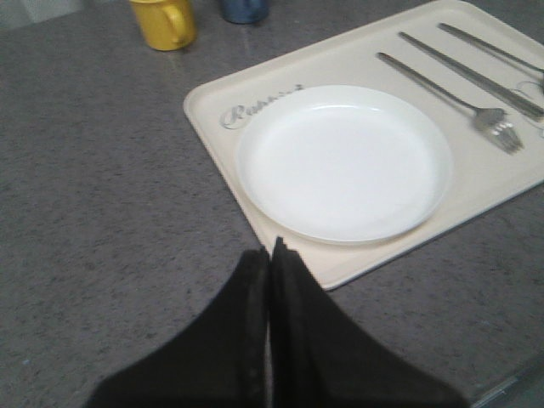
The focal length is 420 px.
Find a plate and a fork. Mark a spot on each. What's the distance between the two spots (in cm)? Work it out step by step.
Plate: at (342, 163), depth: about 38.1 cm
Fork: at (490, 122), depth: about 39.2 cm
Difference across the image: about 14.4 cm
Depth difference = 39.2 - 38.1 = 1.1 cm
Straight-line distance = sqrt(difference across the image^2 + depth difference^2) = sqrt(14.4^2 + 1.1^2) = 14.4 cm
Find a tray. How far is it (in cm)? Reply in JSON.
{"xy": [490, 176], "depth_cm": 35.9}
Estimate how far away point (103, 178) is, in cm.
39.8
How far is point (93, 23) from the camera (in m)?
0.59
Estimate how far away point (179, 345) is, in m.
0.07
